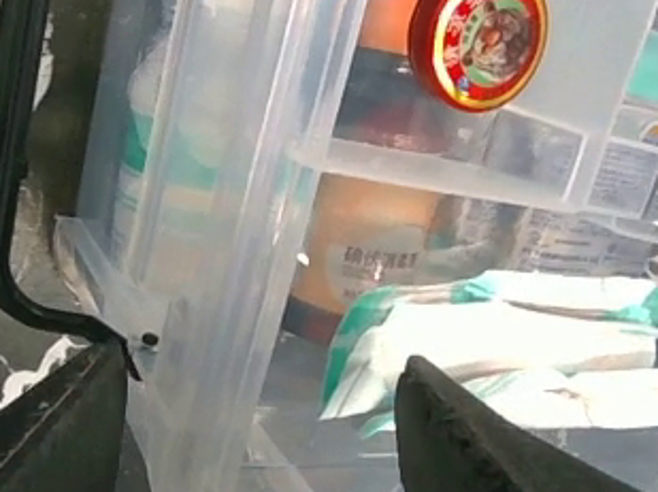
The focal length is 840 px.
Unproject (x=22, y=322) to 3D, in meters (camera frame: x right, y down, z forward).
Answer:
(-0.090, 0.022, 0.238)

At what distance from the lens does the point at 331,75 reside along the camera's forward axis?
0.411ft

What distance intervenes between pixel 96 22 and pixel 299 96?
0.387ft

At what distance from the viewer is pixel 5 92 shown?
21.4 centimetres

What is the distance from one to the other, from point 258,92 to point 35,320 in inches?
5.70

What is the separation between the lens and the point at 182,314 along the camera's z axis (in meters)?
0.136

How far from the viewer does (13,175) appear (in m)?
0.220

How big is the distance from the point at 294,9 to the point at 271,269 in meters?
0.040

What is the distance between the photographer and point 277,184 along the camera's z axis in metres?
0.128

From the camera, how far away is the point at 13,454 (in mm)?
91

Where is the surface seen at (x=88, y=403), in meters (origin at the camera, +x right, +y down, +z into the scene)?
(-0.035, 0.023, 0.120)

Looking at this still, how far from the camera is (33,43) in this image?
8.43 inches

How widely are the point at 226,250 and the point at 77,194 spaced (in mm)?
120

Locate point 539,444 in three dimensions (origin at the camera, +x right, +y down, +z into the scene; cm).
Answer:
(2.5, 2.3, 10.0)

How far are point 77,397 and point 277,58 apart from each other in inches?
2.22

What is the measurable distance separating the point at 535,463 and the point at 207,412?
60 millimetres

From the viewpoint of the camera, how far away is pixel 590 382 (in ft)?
0.627

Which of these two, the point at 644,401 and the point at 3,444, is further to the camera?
the point at 644,401

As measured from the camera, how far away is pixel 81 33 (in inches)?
8.64
